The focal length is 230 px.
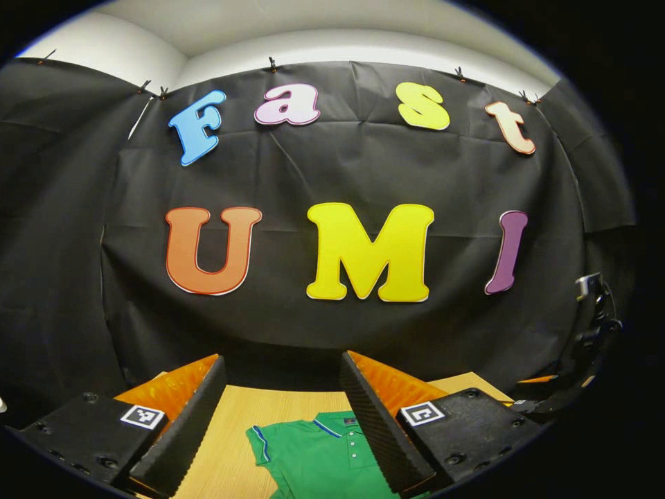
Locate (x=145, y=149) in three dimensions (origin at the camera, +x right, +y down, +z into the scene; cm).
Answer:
(-61.2, -40.4, 47.4)

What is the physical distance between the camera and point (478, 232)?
1.812ft

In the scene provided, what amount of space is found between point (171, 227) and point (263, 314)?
1.243 ft

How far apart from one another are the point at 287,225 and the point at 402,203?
0.300 metres

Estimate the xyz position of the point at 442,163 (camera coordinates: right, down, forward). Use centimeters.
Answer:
(33.7, -28.0, 54.7)

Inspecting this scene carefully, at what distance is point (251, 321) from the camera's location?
512 mm

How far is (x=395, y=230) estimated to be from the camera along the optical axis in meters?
0.537

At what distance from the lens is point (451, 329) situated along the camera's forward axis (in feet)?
1.836

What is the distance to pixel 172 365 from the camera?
1.578ft

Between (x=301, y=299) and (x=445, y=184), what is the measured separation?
532mm

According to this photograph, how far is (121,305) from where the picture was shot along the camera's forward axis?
445 millimetres

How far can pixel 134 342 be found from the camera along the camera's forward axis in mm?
453

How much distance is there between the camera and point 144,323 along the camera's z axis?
1.531 ft

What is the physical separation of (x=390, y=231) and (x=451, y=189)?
9.72 inches
